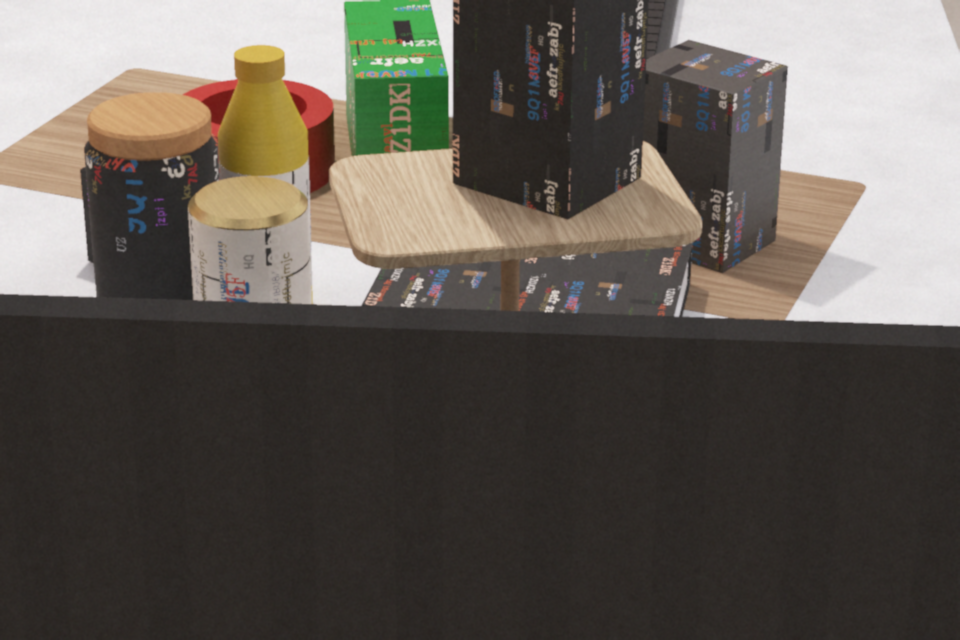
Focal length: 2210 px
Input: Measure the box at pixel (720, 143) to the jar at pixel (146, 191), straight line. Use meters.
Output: about 0.36 m
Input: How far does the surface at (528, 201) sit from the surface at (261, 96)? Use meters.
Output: about 0.24 m
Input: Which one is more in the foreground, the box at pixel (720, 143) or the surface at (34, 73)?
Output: the box at pixel (720, 143)
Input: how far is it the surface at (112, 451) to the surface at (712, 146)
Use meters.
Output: about 0.53 m
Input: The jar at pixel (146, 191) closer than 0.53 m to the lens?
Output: no
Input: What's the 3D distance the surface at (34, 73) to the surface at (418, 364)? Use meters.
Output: about 0.87 m
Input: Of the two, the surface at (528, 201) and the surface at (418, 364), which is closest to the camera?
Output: the surface at (418, 364)
